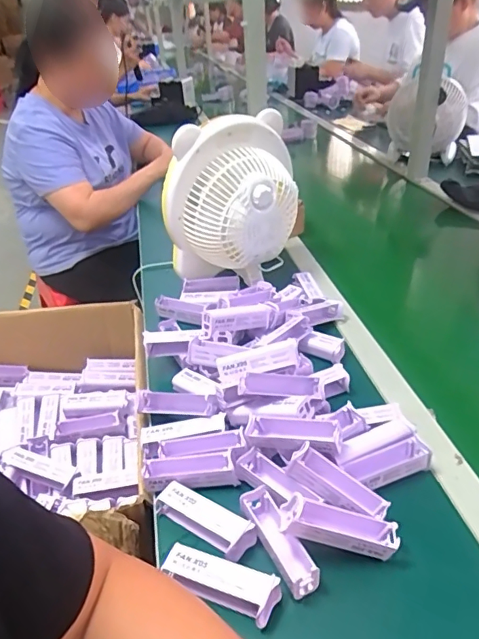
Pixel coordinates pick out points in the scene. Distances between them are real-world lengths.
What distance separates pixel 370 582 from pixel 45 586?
27.7 cm

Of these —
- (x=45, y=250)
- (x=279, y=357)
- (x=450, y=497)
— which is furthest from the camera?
(x=45, y=250)

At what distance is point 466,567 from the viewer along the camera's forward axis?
44.4cm

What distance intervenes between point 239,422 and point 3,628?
32.1 cm

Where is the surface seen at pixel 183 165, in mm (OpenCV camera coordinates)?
(-89, -245, 783)

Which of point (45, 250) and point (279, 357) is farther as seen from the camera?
point (45, 250)

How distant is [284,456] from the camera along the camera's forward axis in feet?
1.744

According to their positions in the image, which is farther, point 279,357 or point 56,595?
point 279,357

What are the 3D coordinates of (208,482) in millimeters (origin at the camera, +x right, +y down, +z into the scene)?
(-33, 174, 526)

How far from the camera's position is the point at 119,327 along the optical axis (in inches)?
34.68

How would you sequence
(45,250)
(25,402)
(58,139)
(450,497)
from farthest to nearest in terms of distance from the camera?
(45,250), (58,139), (25,402), (450,497)

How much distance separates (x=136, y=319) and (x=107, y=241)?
70.1 centimetres

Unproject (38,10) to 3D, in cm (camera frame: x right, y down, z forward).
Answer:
(-60.8, -93.3, 148.5)

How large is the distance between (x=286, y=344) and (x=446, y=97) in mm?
1020

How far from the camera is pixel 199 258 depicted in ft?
2.871

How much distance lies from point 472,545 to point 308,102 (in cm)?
216.2

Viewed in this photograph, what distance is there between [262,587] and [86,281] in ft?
3.802

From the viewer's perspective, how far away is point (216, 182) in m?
0.789

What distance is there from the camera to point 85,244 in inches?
56.95

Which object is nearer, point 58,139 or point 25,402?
point 25,402

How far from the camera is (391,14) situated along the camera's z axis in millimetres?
2261

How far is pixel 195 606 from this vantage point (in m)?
0.372

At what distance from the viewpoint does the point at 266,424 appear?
543 millimetres
